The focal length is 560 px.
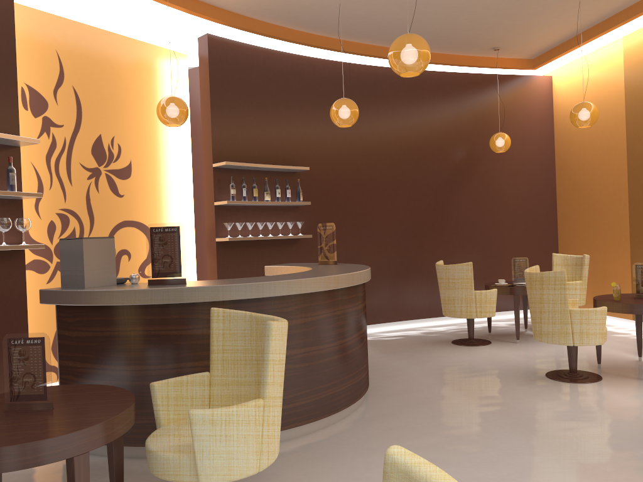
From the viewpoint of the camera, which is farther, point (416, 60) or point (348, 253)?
point (348, 253)

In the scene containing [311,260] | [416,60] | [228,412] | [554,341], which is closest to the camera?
[228,412]

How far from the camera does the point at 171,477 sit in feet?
7.90

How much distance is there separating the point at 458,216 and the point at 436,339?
2.20 meters

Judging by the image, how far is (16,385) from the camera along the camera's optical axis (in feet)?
7.93

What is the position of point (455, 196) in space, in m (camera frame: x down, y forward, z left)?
(-0.68, 8.46, -2.04)

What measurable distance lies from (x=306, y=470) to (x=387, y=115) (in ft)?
19.1

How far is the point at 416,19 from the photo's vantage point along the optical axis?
22.5ft

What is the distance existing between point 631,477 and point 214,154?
16.7 ft

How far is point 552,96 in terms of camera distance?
8.88m

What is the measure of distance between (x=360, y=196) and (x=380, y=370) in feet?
9.63

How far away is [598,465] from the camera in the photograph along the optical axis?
126 inches

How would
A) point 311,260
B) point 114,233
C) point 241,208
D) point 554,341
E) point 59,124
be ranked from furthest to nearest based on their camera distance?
1. point 311,260
2. point 241,208
3. point 114,233
4. point 59,124
5. point 554,341

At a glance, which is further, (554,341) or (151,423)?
(554,341)

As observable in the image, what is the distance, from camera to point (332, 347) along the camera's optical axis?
159 inches

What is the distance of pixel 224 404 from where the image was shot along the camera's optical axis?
2965 millimetres

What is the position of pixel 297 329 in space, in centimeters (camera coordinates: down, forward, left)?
(61, 382, 17)

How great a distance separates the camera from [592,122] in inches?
243

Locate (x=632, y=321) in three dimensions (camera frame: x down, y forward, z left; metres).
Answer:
(1.10, 7.58, -4.23)

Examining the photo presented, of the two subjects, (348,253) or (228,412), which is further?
(348,253)

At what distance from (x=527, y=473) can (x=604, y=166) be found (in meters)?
5.96

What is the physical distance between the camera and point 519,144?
8752 millimetres

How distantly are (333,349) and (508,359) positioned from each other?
8.86ft
